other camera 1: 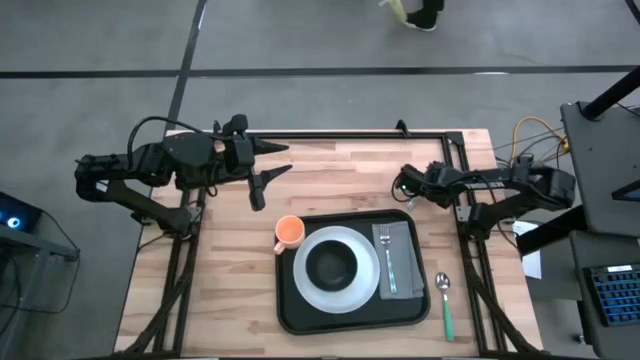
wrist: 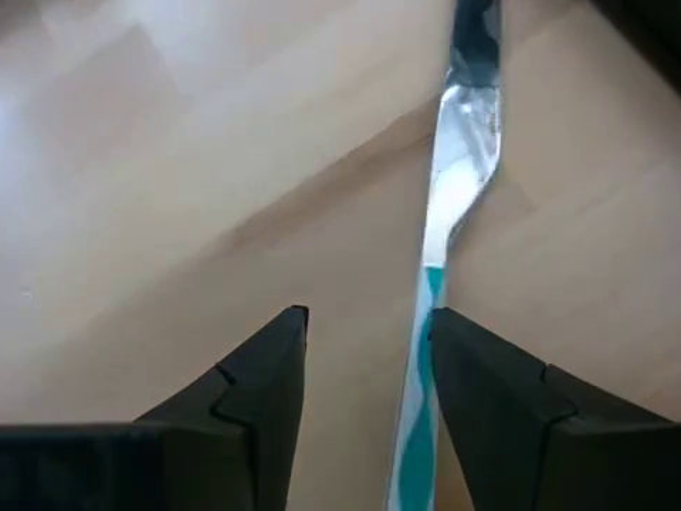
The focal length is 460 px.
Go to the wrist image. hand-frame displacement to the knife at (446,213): 2.1 centimeters to the right, 2.1 centimeters up and 2.9 centimeters forward
